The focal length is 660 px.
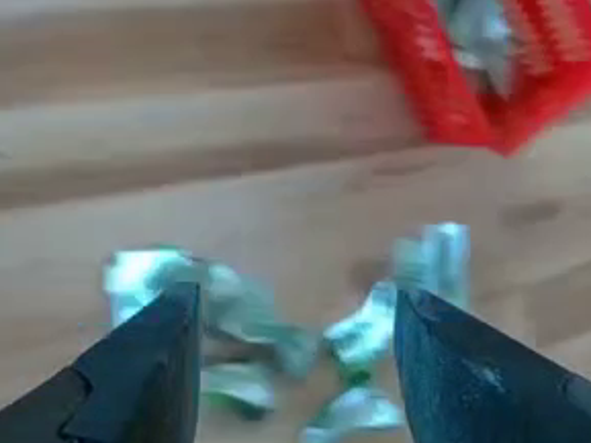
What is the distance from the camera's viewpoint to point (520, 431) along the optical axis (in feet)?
0.239

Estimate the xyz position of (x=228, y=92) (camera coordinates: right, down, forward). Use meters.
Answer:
(-0.034, -0.064, 0.328)

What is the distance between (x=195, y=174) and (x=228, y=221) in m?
0.028

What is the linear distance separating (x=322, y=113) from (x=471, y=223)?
0.115 meters

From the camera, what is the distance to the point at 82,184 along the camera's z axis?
0.290 metres

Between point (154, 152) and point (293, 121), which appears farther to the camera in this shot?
point (293, 121)

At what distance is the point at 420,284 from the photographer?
0.366 m

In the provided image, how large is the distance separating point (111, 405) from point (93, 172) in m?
0.242

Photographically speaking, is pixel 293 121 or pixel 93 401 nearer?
pixel 93 401

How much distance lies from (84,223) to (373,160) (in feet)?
0.527

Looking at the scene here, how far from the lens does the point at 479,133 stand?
337mm

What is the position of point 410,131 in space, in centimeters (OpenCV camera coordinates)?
(6.4, -5.1, 38.1)

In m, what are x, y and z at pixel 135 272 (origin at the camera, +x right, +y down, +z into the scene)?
(-0.071, 0.023, 0.290)

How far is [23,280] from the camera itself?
0.900ft

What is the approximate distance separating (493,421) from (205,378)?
0.778 feet

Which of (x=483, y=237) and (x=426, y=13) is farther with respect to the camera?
(x=483, y=237)

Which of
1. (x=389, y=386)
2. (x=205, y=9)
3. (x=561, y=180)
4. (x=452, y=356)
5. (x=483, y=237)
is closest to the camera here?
(x=452, y=356)

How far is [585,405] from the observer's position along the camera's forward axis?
0.070m

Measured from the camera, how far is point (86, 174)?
11.45 inches

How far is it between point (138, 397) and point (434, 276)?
316mm

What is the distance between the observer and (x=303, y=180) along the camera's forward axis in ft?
1.131

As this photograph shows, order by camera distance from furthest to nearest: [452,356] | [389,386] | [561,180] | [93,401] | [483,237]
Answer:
1. [561,180]
2. [483,237]
3. [389,386]
4. [452,356]
5. [93,401]

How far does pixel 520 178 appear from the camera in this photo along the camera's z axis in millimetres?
419
